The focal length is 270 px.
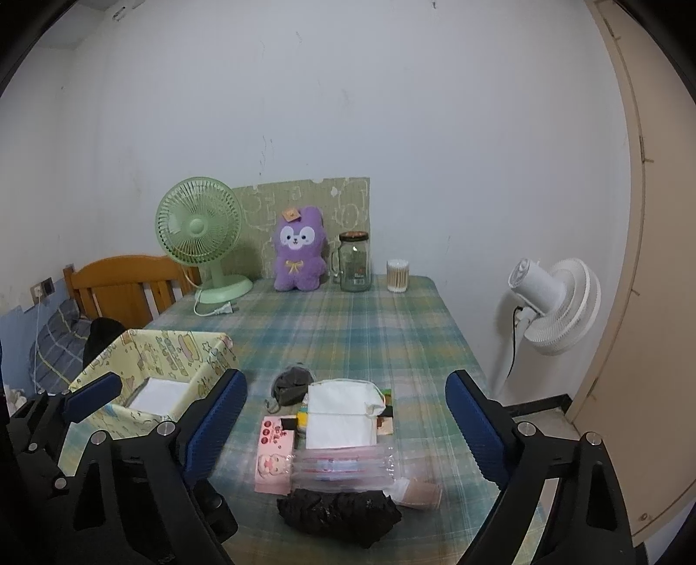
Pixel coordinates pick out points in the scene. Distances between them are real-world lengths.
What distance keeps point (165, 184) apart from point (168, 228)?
320 mm

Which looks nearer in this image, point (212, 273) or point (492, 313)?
point (212, 273)

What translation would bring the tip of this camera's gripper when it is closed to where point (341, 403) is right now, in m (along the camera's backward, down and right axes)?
(-0.122, 0.067, -0.005)

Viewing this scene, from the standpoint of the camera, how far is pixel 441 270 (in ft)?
2.48

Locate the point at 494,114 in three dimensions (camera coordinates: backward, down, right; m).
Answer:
(-0.551, -0.539, 0.432)

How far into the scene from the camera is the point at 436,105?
1.852 feet

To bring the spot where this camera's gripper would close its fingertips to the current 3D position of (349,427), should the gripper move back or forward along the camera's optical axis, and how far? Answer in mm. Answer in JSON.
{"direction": "forward", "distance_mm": 113}

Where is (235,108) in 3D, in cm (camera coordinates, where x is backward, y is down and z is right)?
(-58.4, -55.6, -32.1)

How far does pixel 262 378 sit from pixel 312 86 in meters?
0.73

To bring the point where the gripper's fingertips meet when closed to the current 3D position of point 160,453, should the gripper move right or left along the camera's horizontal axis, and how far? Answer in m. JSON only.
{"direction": "left", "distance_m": 0.054}

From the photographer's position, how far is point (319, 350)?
0.45 m

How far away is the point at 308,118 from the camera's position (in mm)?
603

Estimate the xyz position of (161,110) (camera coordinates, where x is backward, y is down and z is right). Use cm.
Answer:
(-56.3, -63.2, -61.6)

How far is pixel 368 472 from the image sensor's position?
0.20m

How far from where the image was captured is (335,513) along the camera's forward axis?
16.8cm

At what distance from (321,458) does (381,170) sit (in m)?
0.67

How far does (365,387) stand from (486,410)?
0.18 m

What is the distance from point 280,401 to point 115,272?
1.00 meters

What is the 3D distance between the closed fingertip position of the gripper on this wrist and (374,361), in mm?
290

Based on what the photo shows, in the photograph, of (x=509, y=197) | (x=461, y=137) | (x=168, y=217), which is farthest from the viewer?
(x=509, y=197)

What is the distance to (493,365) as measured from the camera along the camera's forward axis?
2.906 ft

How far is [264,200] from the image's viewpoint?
704mm

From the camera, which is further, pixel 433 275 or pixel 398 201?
pixel 433 275

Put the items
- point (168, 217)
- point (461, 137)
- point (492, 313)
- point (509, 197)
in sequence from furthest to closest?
point (492, 313) → point (509, 197) → point (461, 137) → point (168, 217)

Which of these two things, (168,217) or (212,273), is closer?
(168,217)

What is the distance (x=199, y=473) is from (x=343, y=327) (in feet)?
1.49

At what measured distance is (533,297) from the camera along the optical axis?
0.58 meters
